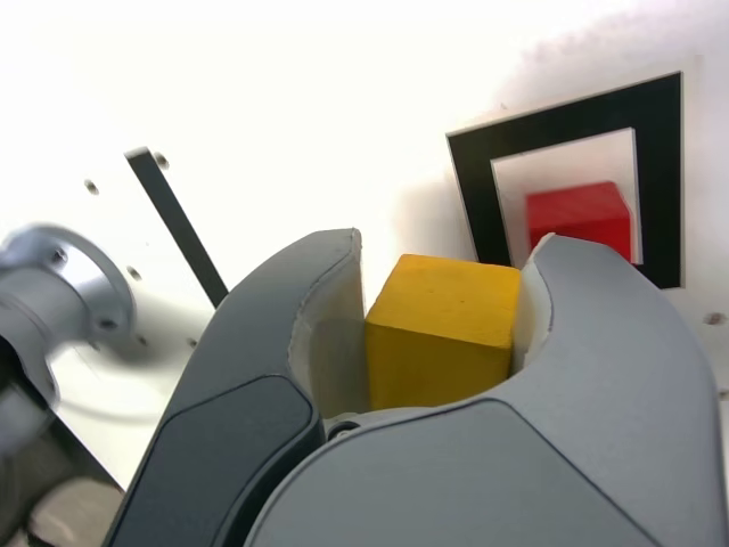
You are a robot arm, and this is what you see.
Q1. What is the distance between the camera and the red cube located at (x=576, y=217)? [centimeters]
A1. 18.6 cm

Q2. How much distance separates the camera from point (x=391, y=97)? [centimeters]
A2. 21.4 cm

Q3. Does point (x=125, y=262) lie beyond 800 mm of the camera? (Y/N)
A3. N

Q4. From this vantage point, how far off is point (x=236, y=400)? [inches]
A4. 2.9 in

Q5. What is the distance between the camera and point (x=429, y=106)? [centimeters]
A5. 21.1 cm

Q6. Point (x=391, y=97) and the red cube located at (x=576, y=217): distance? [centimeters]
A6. 10.2 cm

